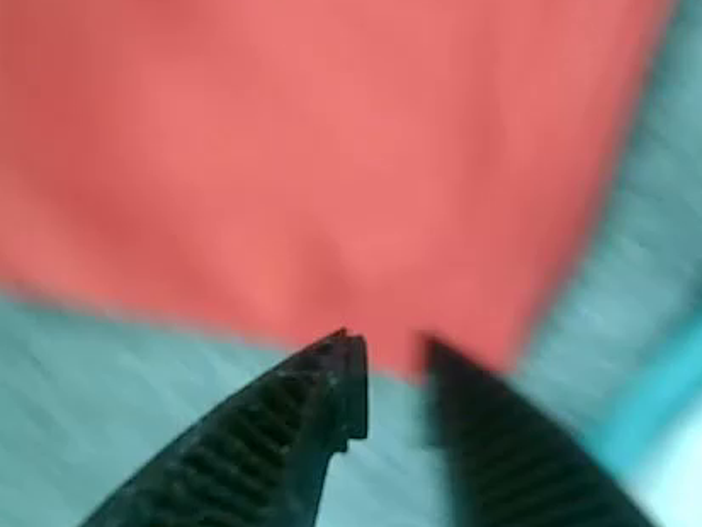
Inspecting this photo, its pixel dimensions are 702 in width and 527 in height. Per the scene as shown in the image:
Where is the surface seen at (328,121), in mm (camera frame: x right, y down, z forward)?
(-5, -35, 191)

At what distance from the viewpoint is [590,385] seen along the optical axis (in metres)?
0.210

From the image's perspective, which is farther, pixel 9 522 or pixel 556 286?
pixel 9 522

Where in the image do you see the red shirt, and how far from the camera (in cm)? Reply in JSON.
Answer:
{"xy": [301, 73], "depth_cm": 18.8}

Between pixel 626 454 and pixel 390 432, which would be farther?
pixel 390 432

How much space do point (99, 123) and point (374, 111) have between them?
68 mm

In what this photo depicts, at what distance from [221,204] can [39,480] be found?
0.101 metres

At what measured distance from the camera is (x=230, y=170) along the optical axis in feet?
0.648

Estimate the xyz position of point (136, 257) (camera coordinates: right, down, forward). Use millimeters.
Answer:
(-56, -2, 207)

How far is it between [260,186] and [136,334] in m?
0.055

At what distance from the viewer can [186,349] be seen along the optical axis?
21.5cm

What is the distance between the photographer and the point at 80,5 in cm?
18.7

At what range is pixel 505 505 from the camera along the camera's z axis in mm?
94

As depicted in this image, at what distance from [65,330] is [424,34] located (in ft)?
0.406

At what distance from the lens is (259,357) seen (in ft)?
0.704

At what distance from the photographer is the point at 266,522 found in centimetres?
9.3

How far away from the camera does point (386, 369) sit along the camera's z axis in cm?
21.2

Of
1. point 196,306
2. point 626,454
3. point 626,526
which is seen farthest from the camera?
point 196,306
